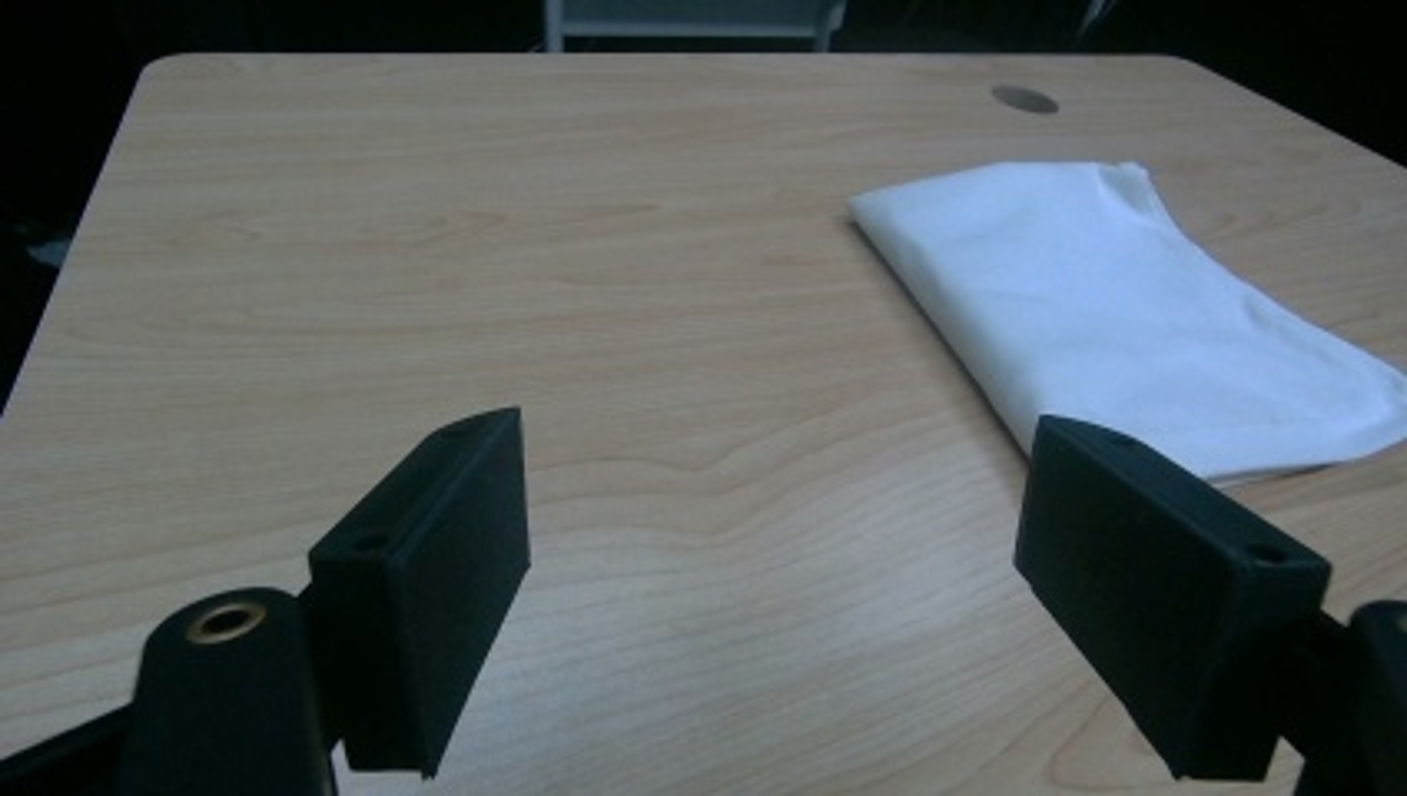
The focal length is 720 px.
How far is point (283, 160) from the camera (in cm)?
33.9
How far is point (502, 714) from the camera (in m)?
0.174
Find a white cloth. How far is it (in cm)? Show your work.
Location: (1106, 330)
Edges: (922, 180), (1286, 468)
Size in the image = √((1286 - 922)² + (468 - 180)²) = 464 px
Real size ≈ 18.6 cm
Distance from the camera = focal length × real size / size in the image = 720 × 18.6 / 464 = 28.9 cm
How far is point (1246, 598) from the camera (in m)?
0.064
